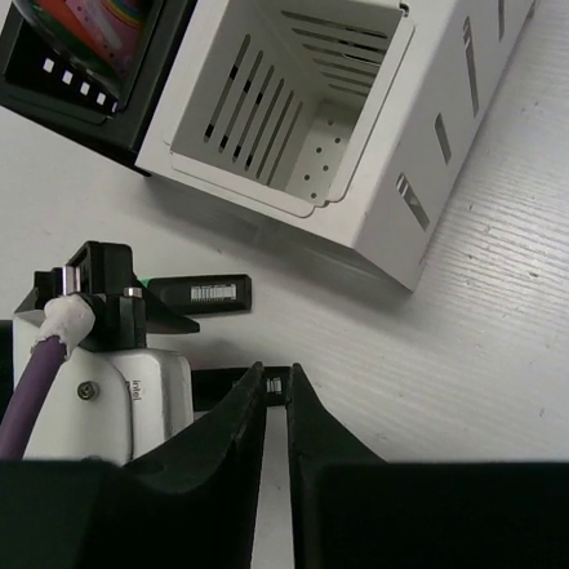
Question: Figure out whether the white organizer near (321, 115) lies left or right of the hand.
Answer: right

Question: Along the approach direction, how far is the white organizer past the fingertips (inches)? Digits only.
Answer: 7.8

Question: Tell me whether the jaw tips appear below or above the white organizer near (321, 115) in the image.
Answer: below

